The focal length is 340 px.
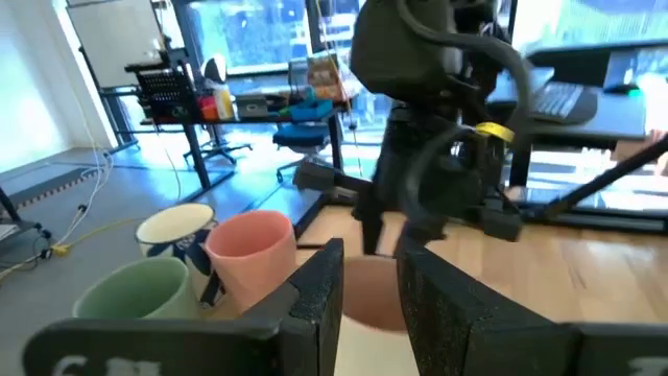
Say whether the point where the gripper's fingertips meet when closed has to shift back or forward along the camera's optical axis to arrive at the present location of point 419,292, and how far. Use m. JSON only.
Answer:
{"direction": "back", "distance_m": 0.027}

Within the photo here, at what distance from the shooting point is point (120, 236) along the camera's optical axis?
2528 mm

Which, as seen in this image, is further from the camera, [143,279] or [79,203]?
[79,203]

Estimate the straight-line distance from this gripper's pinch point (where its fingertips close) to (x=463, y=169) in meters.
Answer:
0.132

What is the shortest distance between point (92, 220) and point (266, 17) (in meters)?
2.561

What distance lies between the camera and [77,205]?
307.1cm

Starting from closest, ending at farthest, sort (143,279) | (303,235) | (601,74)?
(143,279)
(303,235)
(601,74)

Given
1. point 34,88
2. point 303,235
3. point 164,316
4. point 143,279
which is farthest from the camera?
point 34,88

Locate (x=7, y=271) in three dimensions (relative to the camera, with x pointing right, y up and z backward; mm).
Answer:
(-2176, -525, -2213)

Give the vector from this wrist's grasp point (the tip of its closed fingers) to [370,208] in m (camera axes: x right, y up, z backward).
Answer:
(0.017, 0.005, -0.167)

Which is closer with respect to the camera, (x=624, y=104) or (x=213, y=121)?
(x=624, y=104)

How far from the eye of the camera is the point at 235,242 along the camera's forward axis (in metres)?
0.374

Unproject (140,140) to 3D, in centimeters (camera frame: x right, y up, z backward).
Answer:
(-242.4, 62.8, -413.4)

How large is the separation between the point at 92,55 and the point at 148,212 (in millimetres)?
2036

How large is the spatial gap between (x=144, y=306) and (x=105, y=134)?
470.4cm

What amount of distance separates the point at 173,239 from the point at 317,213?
1.800ft

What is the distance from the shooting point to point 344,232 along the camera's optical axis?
0.784m

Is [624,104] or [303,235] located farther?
[624,104]

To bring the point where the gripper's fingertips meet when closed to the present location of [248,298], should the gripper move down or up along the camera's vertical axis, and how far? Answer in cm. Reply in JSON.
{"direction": "down", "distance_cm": 9.0}

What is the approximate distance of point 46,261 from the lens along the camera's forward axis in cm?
230.5

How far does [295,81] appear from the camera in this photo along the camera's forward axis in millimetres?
2988

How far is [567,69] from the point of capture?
2.967m

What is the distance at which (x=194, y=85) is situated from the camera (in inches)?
91.33

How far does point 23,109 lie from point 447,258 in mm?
4980

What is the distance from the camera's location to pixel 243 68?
3830 mm

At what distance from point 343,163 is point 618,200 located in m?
2.144

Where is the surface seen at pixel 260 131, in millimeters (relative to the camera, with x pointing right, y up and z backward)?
(-875, 689, -3856)
